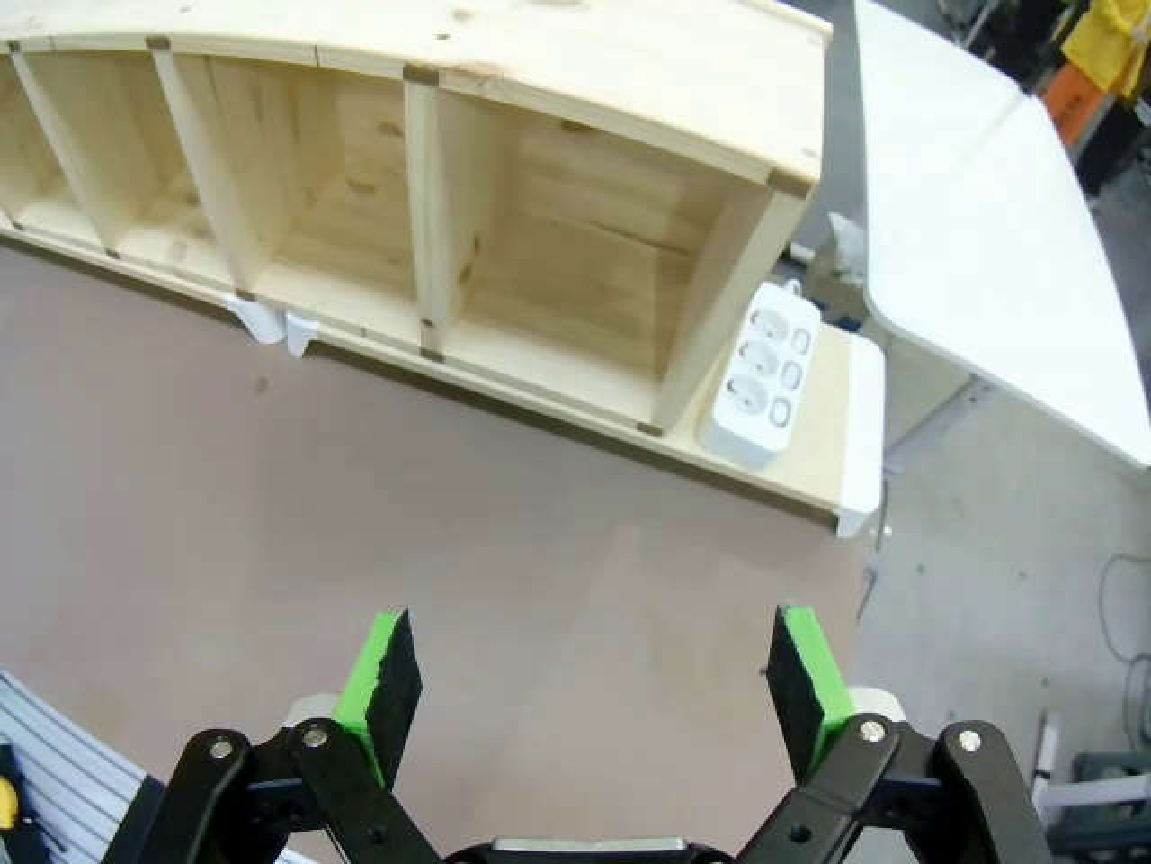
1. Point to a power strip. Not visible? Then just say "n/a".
x=765, y=369
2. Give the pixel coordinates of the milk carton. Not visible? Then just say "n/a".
n/a
